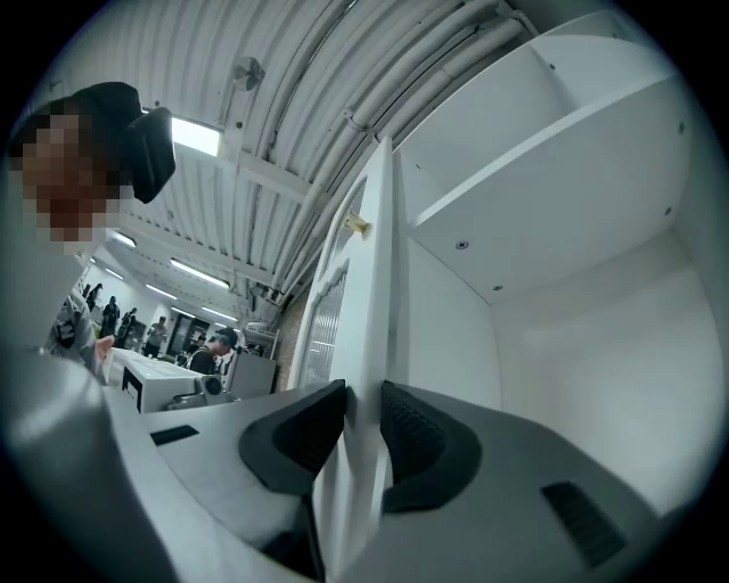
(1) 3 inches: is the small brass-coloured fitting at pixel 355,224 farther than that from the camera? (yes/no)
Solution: Yes
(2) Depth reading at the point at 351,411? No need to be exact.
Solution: Maybe 4 inches.
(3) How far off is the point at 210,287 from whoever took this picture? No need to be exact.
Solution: The depth is 129 inches.
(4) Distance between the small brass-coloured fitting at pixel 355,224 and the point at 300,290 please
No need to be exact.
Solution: 103 inches or so.
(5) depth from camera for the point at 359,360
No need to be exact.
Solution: It's 4 inches away.
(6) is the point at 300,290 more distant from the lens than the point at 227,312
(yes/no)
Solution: No
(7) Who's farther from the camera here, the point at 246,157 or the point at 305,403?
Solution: The point at 246,157 is further away.
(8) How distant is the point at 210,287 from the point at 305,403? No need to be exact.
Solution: Estimated: 192 inches.
